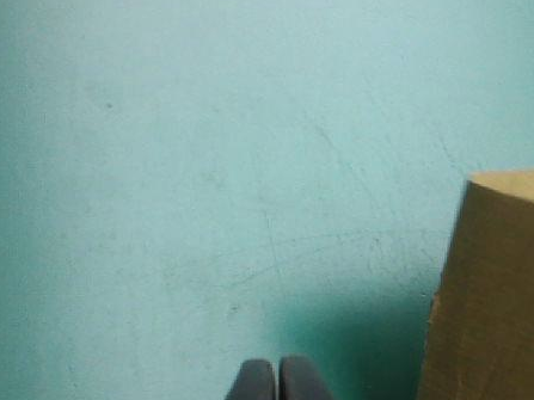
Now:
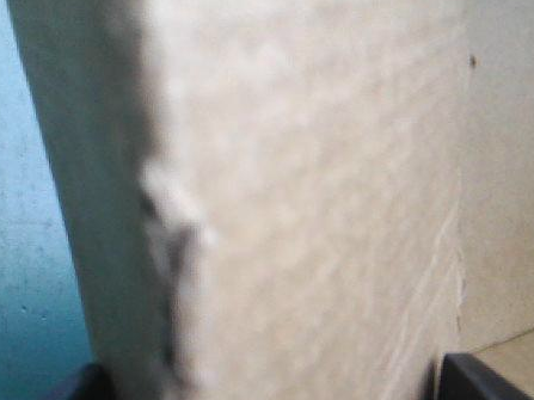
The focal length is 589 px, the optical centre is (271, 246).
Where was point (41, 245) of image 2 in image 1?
[429, 249]
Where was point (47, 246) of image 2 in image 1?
[433, 249]
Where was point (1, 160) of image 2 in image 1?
[394, 187]
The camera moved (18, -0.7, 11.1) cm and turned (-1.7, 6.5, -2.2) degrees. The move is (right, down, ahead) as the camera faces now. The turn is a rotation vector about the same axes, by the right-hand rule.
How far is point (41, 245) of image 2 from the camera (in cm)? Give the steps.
Same point in image 1: (429, 249)
Lens distortion: small
Without the rotation = (429, 249) rotated by (1.7, -6.5, 2.2) degrees = (359, 236)
Parallax in x = 359 - 41 = 318 px
Pixels from centre = 359 - 271 = 88 px
Depth = (focal length * move right - pixels from centre * move ahead) / parallax = (589 * 18 - 88 * 11.1) / 318 = (10602 - 976.8) / 318 = 9625.2 / 318 = 30.3 cm
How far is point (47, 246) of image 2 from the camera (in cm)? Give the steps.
Same point in image 1: (433, 249)
Lens distortion: small
Without the rotation = (433, 249) rotated by (1.7, -6.5, 2.2) degrees = (363, 236)
Parallax in x = 363 - 47 = 316 px
Pixels from centre = 363 - 271 = 92 px
Depth = (focal length * move right - pixels from centre * move ahead) / parallax = (589 * 18 - 92 * 11.1) / 316 = (10602 - 1021.2) / 316 = 9580.8 / 316 = 30.3 cm
